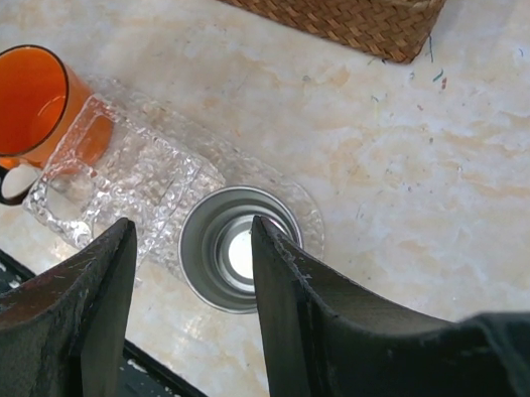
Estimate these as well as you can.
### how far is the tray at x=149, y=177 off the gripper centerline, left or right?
Left: 3.4 cm.

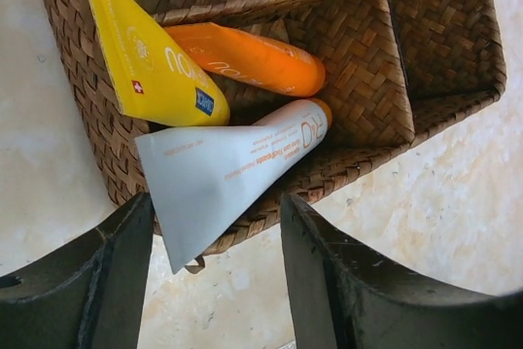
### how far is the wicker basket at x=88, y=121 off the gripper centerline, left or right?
Left: 6.2 cm.

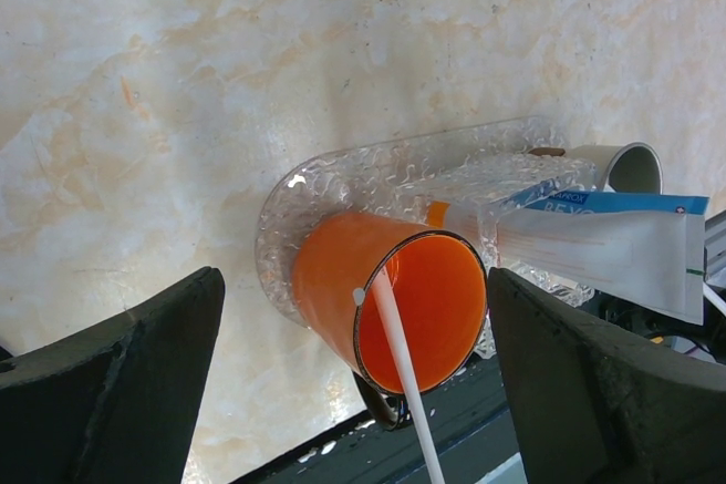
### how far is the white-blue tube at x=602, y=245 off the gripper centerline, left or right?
Right: 12.0 cm.

